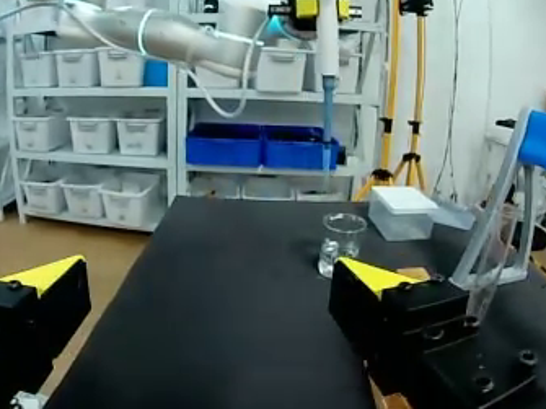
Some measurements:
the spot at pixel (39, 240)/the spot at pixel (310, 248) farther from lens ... the spot at pixel (39, 240)
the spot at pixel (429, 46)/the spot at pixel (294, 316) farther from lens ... the spot at pixel (429, 46)
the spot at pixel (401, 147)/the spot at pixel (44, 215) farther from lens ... the spot at pixel (401, 147)
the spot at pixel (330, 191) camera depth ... 2.42 m
